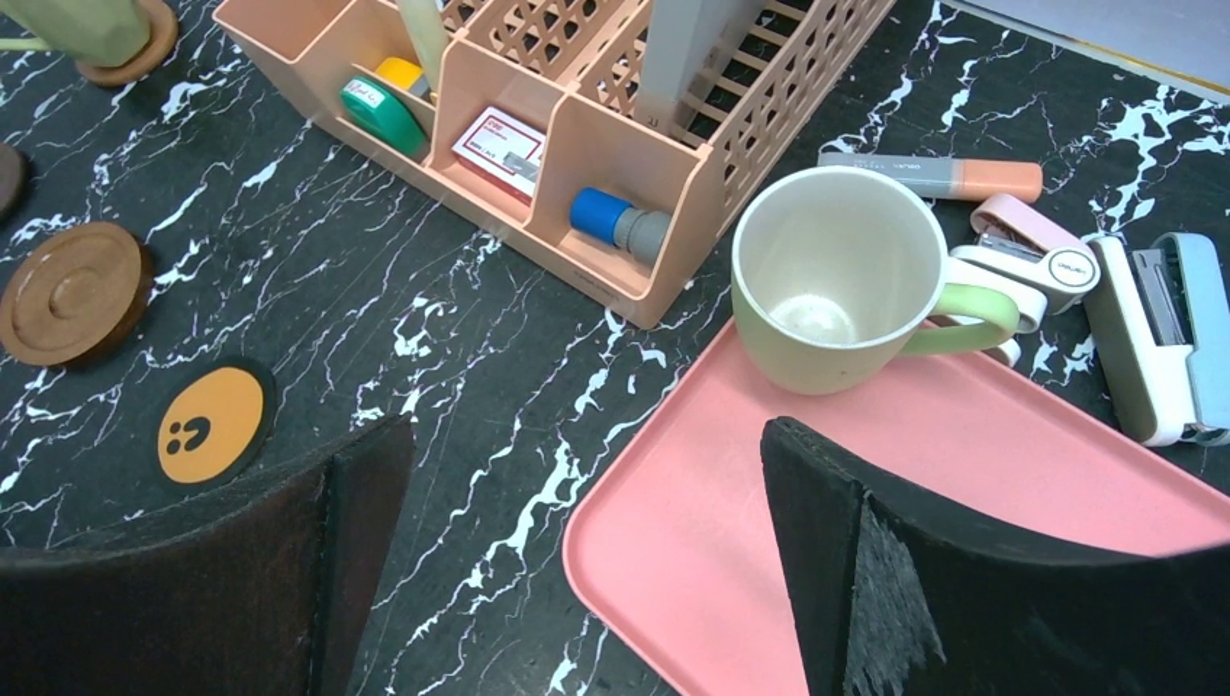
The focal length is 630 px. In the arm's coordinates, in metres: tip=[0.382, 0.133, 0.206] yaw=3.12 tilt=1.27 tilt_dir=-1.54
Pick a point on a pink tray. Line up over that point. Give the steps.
Pink tray: at (672, 566)
Spot straight below the gripper: (662, 527)
Error right in the image: about 0.004 m
Error up in the image: about -0.019 m
Image right, in the arm's axes = (cos(yaw), sin(yaw)) = (cos(3.12), sin(3.12)) = (-1.000, 0.022)
Image up, in the arm's axes = (-sin(yaw), cos(yaw)) = (-0.022, -1.000)
Move = error right * image right + error up * image up = 0.004 * (-1.000, 0.022) + (-0.019) * (-0.022, -1.000) = (-0.004, 0.019) m
Target = tip + move = (0.382, 0.133) + (-0.004, 0.019) = (0.378, 0.152) m
Distance to move = sqrt((-0.004)^2 + 0.019^2) = 0.019 m
Lined up already (within 0.02 m)? 0.019 < 0.02, so yes
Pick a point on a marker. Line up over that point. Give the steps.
Marker: at (962, 180)
Spot straight below the gripper: (662, 527)
Error right in the image: about 0.174 m
Error up in the image: about 0.177 m
Image right, in the arm's axes = (cos(yaw), sin(yaw)) = (cos(3.12), sin(3.12)) = (-1.000, 0.022)
Image up, in the arm's axes = (-sin(yaw), cos(yaw)) = (-0.022, -1.000)
Move = error right * image right + error up * image up = 0.174 * (-1.000, 0.022) + 0.177 * (-0.022, -1.000) = (-0.178, -0.173) m
Target = tip + move = (0.382, 0.133) + (-0.178, -0.173) = (0.204, -0.040) m
Distance to move = sqrt((-0.178)^2 + (-0.173)^2) = 0.248 m
Lined up already (within 0.02 m)? 0.248 >= 0.02, so no
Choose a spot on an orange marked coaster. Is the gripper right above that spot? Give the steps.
Orange marked coaster: at (215, 424)
Spot straight below the gripper: (662, 527)
Error right in the image: about -0.275 m
Error up in the image: about 0.070 m
Image right, in the arm's axes = (cos(yaw), sin(yaw)) = (cos(3.12), sin(3.12)) = (-1.000, 0.022)
Image up, in the arm's axes = (-sin(yaw), cos(yaw)) = (-0.022, -1.000)
Move = error right * image right + error up * image up = -0.275 * (-1.000, 0.022) + 0.070 * (-0.022, -1.000) = (0.273, -0.076) m
Target = tip + move = (0.382, 0.133) + (0.273, -0.076) = (0.655, 0.057) m
Distance to move = sqrt(0.273^2 + (-0.076)^2) = 0.283 m
Lined up (within 0.02 m)? 0.283 >= 0.02, so no
